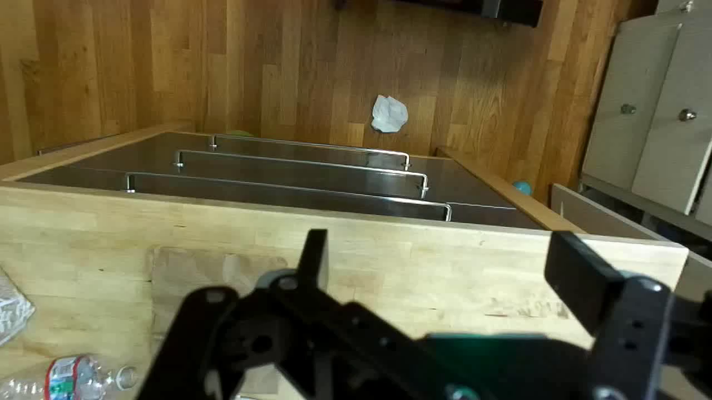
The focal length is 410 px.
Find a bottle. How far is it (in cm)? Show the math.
Location: (80, 378)
Opposite edges: (6, 376), (137, 376)
Size in pixels = 137 - 6 = 131 px
Actual size: about 17.0 cm
Depth = focal length * actual size / size in pixels = 410 * 17.0 / 131 = 53.2 cm
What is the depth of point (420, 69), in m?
1.295
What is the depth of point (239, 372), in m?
0.112
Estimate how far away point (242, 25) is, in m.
1.247
